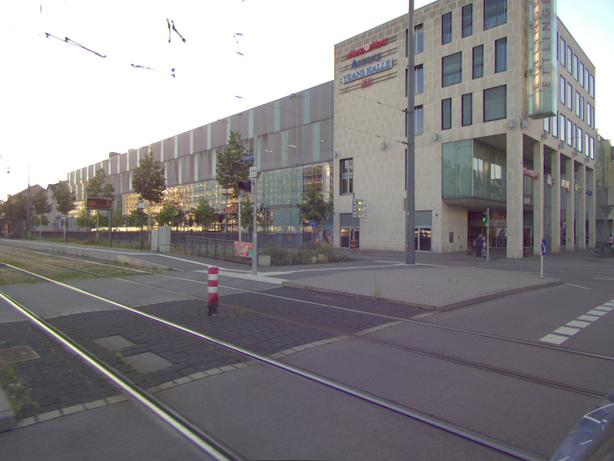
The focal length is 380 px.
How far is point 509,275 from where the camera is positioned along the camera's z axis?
12.5 m

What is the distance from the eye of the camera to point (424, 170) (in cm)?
3374

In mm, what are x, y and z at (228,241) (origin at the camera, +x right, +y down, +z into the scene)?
(-3628, 506, 17433)

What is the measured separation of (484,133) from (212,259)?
24460mm

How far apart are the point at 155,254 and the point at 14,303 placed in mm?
10673

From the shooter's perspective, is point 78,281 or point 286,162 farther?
point 286,162

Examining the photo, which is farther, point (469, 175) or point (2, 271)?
point (469, 175)

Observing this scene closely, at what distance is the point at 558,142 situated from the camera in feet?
115

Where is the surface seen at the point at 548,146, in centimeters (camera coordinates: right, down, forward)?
(2178, -734, 3546)

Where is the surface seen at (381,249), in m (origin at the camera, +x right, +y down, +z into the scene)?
(6.60, 1.64, 34.39)

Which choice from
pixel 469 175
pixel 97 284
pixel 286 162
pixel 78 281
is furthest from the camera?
pixel 286 162

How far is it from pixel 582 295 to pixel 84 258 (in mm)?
19445

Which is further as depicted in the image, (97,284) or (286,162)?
(286,162)

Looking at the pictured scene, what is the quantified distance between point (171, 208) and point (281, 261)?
45875 millimetres

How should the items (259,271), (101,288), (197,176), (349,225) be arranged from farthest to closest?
1. (197,176)
2. (349,225)
3. (259,271)
4. (101,288)

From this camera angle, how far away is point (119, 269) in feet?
44.6

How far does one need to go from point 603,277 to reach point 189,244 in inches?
693

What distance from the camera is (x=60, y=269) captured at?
13.7 metres

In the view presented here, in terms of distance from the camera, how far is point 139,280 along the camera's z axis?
426 inches

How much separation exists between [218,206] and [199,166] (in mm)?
8064

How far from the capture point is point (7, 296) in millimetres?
8072

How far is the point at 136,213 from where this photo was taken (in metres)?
65.7

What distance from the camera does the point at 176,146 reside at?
207 ft
